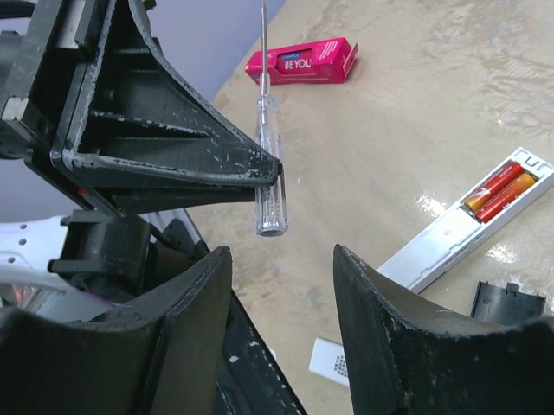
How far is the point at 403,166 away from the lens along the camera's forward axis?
0.314 meters

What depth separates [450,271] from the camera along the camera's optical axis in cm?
25.7

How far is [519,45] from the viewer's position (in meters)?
0.290

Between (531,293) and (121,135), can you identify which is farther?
(531,293)

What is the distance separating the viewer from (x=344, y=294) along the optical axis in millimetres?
117

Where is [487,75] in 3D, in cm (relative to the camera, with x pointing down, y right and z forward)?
(-12.1, 18.0, 29.7)

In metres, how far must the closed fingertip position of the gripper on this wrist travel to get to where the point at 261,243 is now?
0.240

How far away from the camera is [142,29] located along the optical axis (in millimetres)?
154

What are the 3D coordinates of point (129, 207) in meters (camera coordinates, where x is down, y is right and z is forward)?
(-0.002, -0.077, 0.170)

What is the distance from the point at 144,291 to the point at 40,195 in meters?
0.354

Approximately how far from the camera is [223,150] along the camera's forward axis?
14.8cm

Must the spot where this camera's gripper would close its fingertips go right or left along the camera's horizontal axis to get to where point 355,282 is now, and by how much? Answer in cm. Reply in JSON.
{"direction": "right", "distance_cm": 2.3}

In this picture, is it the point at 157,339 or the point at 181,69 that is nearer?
the point at 157,339

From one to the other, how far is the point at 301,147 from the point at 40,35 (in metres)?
0.296

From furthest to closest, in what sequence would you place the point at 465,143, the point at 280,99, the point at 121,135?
the point at 280,99
the point at 465,143
the point at 121,135

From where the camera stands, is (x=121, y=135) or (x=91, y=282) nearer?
(x=121, y=135)

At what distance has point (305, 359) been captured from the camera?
303 millimetres

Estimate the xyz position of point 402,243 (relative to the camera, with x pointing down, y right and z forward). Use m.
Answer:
(0.026, 0.101, 0.288)

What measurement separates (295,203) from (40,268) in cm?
25.4

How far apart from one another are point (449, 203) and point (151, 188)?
230 millimetres

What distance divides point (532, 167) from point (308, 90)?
0.916 ft

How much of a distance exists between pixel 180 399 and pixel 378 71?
38.2cm

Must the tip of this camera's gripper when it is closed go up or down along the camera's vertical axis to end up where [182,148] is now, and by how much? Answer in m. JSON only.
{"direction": "up", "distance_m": 0.046}

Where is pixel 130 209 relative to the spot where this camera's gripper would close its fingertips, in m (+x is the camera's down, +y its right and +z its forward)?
(-0.019, -0.076, 0.022)

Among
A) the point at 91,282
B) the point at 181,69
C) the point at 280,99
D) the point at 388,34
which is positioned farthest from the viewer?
the point at 181,69

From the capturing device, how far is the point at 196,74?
57.7cm

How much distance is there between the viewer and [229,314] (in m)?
0.371
